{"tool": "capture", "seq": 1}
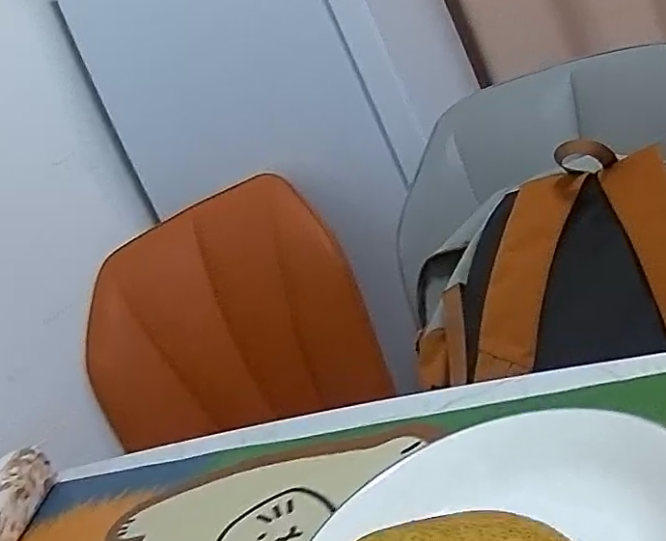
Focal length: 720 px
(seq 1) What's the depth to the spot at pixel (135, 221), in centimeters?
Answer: 134.5
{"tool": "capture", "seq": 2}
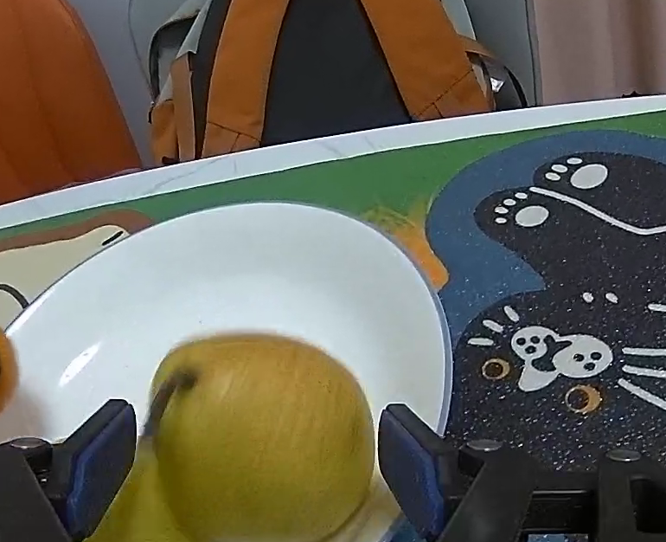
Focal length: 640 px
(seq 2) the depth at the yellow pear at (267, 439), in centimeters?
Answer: 12.4
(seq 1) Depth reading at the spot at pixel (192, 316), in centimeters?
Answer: 119.7
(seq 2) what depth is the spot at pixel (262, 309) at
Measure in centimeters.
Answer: 27.0
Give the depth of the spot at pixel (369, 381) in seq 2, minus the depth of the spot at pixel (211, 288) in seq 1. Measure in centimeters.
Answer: -97.8
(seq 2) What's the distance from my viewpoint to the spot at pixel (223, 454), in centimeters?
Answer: 12.3
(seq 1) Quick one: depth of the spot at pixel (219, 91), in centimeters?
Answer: 119.4
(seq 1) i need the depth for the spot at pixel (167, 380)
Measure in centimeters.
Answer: 118.7
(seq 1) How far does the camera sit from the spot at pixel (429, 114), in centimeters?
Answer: 114.8
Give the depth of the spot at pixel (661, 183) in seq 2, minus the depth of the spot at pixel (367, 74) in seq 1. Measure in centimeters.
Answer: -81.8
